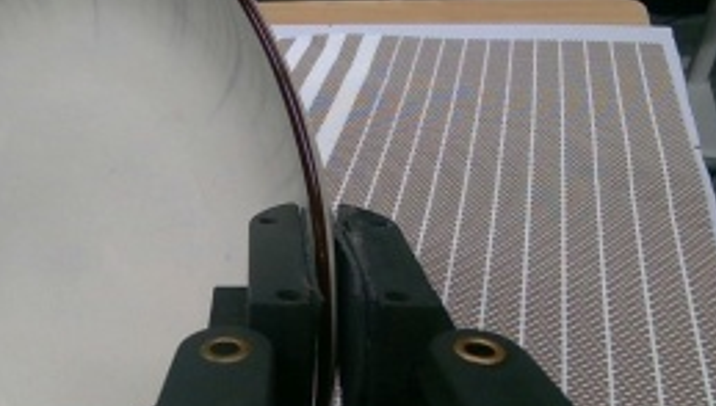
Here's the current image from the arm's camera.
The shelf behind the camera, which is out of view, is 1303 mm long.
Please compare the spot at (410, 379) and the plate seen at (73, 189) and say which is nearer to the camera.

The spot at (410, 379)

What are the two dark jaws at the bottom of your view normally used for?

They are used for gripping and holding objects.

The spot at (465, 51): less than 20 centimeters from camera?

No

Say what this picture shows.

My dark gripper jaws are closed around the thin, dark-rimmed edge of a pale, curved object, with a sheet covered in a fine pattern behind it.

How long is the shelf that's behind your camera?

The shelf is 1303 mm long.

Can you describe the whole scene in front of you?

A large, smooth, off-white object with a curved dark brown rim fills the left side, and its edge sits between my two dark jaws, which have brass-coloured rings on their mounts. On the right lies a sheet with a fine brownish pattern, pale lines and a white border. A strip of light wood-coloured surface shows beyond the sheet.

Estimate the camera's range to the spot at (615, 81). No need to be exact.

32 centimeters

